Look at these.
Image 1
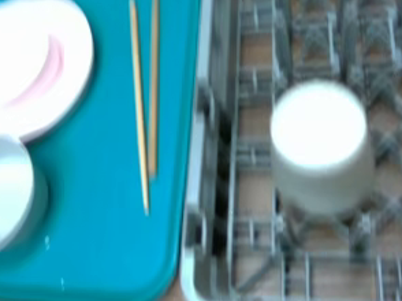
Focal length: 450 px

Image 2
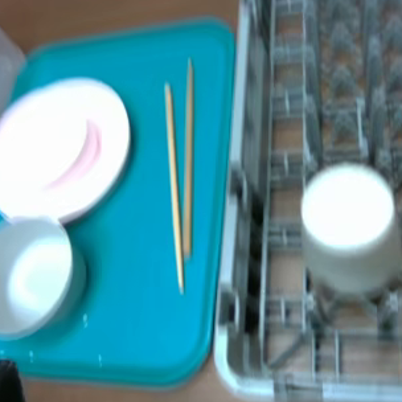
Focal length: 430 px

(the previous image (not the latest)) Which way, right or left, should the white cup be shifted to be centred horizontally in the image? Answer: left
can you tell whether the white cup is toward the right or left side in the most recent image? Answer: right
